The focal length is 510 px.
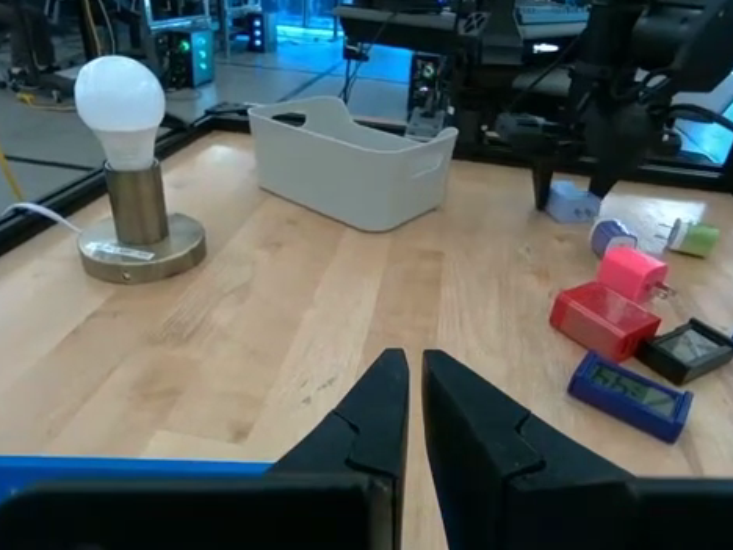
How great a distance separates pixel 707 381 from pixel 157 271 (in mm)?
404

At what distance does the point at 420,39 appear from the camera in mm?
1050

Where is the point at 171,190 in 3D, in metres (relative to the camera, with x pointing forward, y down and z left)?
(0.554, -0.093, 0.214)

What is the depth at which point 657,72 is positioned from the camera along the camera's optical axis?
0.421 m

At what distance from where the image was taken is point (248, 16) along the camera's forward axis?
16.047 ft

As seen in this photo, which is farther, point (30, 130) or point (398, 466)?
point (30, 130)

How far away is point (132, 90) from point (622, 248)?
40.0cm

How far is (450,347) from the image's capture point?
1.161ft

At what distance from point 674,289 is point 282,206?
38.2 cm

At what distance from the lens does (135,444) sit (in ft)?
0.870

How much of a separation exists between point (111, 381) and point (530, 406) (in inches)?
9.97

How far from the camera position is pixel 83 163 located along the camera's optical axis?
9.041 ft

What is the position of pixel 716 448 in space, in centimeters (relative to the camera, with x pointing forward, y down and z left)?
(29.0, 10.1, -20.2)

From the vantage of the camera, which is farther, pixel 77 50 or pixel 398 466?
pixel 77 50

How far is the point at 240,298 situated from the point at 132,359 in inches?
3.61

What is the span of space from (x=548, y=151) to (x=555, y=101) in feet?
1.580

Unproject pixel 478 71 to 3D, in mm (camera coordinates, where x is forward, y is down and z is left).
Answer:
(645, -259, -142)

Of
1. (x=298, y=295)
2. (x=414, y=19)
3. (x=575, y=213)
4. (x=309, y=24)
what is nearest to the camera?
(x=298, y=295)

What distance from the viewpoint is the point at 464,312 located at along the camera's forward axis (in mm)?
389

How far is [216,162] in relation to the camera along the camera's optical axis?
2.102 feet

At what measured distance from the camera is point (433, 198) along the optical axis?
543 millimetres

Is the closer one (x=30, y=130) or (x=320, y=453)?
(x=320, y=453)

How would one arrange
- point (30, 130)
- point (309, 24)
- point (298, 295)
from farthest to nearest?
point (309, 24) → point (30, 130) → point (298, 295)
